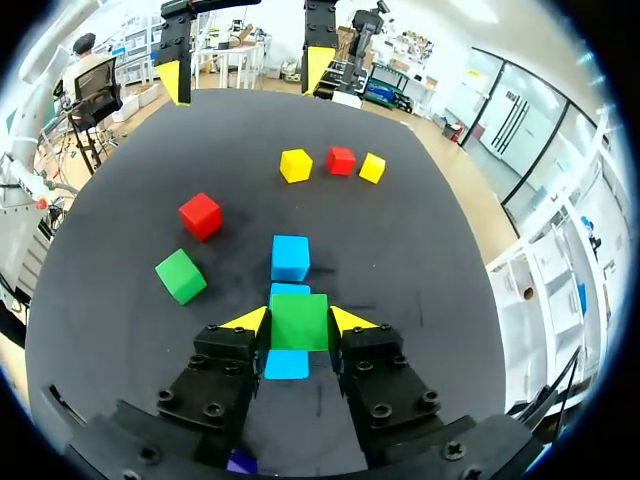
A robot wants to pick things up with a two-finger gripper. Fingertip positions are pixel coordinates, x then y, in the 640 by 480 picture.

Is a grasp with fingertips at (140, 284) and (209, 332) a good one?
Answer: No

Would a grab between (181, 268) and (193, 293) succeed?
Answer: No

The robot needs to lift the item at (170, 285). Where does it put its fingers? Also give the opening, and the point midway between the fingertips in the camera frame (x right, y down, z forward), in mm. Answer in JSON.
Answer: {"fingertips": [[153, 263], [223, 301]], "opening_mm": 82, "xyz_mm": [-107, 43, 160]}

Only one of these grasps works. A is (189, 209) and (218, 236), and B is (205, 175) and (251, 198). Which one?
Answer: A

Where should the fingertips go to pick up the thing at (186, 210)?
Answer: [[177, 247], [229, 202]]

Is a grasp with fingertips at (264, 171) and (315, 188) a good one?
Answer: No

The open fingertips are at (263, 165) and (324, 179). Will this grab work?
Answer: Yes

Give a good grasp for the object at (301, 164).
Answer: [[269, 164], [318, 178]]

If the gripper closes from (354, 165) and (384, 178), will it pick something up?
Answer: Yes

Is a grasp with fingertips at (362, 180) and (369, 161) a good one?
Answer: Yes

